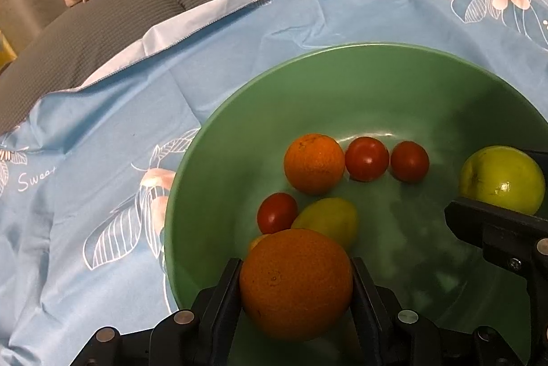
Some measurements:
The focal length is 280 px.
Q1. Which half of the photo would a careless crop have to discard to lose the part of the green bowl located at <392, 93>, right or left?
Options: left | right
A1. right

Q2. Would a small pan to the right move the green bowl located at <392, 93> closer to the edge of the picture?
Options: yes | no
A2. no

